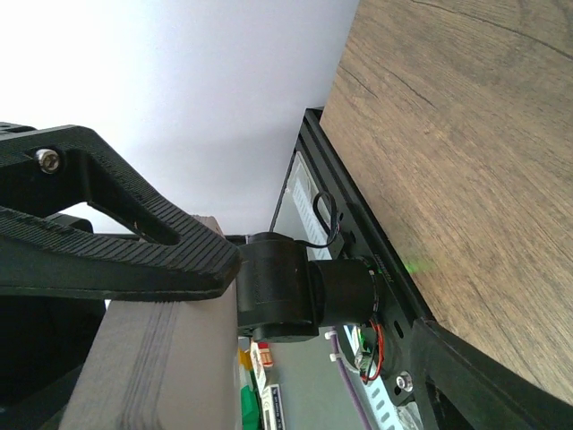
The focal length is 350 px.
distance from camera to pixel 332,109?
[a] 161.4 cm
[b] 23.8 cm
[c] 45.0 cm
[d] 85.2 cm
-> c
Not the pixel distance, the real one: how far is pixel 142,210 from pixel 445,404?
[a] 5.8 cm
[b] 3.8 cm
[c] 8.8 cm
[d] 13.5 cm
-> c
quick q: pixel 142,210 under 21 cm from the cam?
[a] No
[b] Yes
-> b
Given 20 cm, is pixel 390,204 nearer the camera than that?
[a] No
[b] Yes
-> a
